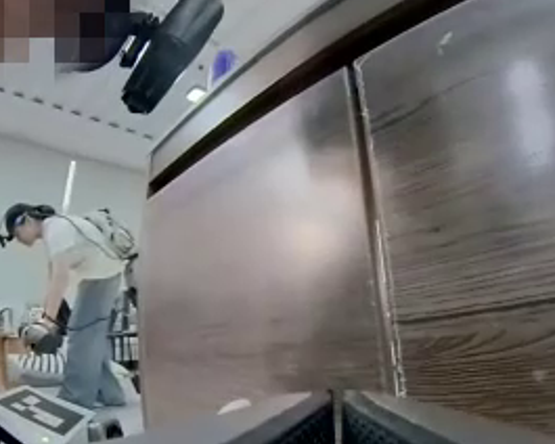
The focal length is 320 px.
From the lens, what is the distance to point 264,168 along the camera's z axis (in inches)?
11.35

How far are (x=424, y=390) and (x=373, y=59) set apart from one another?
0.237 metres

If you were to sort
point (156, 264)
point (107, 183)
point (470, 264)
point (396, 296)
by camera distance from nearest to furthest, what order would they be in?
point (470, 264) → point (396, 296) → point (156, 264) → point (107, 183)

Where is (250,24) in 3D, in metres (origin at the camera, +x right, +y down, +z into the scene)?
(-0.296, -1.784, 2.629)

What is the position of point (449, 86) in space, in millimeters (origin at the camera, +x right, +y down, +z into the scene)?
(108, -89, 175)

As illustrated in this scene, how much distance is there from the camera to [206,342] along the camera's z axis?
0.319m

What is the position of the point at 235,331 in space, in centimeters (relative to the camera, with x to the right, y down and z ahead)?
(-4.1, 10.2, 28.8)

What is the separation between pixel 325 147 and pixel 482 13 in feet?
0.494

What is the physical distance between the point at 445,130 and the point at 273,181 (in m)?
0.150

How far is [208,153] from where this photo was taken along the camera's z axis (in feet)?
1.246

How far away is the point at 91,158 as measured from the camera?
4.050 m

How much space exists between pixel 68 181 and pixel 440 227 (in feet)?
15.330

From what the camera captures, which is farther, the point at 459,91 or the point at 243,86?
the point at 243,86

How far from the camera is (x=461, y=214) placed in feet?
0.524

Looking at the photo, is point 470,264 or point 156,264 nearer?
point 470,264

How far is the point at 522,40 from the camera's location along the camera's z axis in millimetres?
142

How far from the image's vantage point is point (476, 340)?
14.3 cm

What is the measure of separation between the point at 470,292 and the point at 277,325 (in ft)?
0.503

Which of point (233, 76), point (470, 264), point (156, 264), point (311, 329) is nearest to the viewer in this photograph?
point (470, 264)

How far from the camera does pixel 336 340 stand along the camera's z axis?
0.686 ft

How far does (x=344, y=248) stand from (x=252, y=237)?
100mm

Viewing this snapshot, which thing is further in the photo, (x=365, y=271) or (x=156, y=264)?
(x=156, y=264)

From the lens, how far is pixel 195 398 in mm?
323
